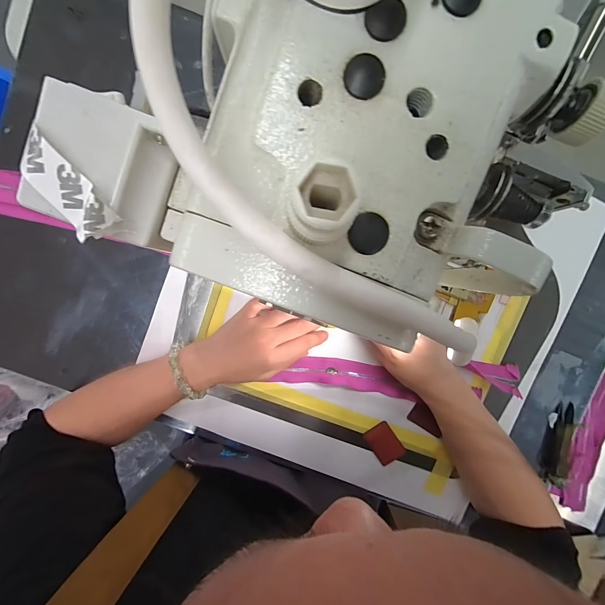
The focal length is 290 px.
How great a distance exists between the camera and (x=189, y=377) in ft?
1.013

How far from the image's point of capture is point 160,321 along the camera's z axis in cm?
35.4

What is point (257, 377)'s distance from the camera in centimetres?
31.1

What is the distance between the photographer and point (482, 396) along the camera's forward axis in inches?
14.31

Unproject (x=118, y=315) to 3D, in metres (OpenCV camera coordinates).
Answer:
(-0.221, 0.016, 0.353)

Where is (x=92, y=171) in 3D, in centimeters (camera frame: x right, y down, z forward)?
(-7.1, -4.4, 10.0)

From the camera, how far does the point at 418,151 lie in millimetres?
89

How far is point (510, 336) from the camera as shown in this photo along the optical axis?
1.177 ft

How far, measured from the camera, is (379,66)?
86mm

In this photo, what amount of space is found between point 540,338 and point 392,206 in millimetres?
387

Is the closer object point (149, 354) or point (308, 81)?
point (308, 81)

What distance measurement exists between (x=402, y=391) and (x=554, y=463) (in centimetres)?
21.5

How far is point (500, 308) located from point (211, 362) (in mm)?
344

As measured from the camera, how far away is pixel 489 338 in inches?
14.15

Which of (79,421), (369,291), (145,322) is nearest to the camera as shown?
(369,291)

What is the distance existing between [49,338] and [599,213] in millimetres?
684

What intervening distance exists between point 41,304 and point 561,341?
24.87 inches

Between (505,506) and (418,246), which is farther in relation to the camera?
(505,506)

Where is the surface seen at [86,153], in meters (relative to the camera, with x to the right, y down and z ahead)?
(-0.073, -0.051, 0.100)

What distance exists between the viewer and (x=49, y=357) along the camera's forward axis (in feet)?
1.175

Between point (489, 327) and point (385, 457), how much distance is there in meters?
0.206

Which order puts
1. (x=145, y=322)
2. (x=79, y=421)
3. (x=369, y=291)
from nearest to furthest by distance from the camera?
(x=369, y=291)
(x=79, y=421)
(x=145, y=322)
